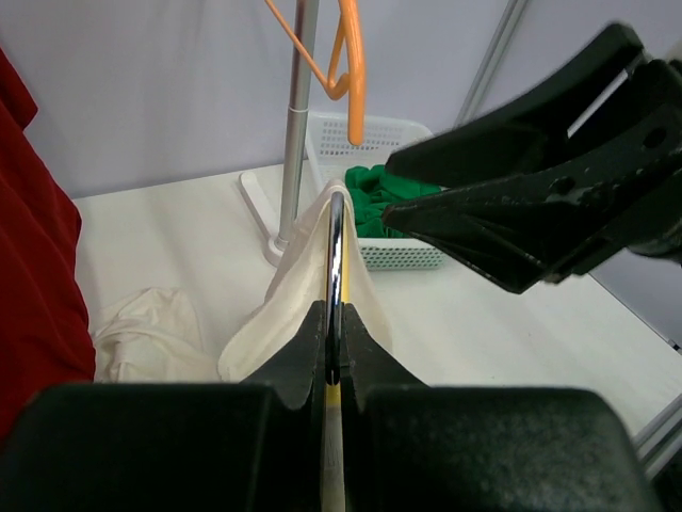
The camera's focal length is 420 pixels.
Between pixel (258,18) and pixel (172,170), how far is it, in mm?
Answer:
281 mm
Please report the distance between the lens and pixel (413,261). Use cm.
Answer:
66.6 cm
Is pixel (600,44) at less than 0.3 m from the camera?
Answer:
yes
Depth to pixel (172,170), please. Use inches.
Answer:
27.9 in
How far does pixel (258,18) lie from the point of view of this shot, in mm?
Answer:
603 mm
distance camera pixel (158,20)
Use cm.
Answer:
53.7 cm
